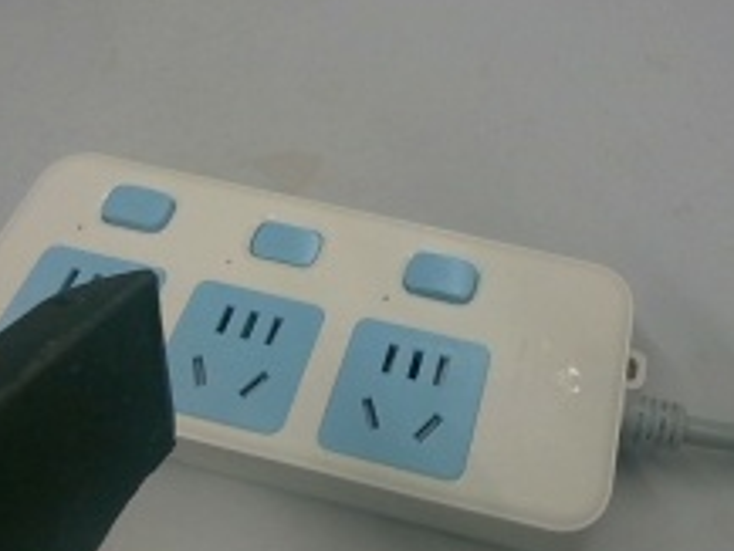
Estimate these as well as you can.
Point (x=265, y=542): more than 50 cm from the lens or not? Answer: No
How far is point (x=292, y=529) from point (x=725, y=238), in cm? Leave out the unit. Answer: 15.5
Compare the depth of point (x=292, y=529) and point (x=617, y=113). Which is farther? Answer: point (x=617, y=113)
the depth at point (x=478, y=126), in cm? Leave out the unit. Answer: 25.1
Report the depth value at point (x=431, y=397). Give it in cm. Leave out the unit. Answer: 17.2
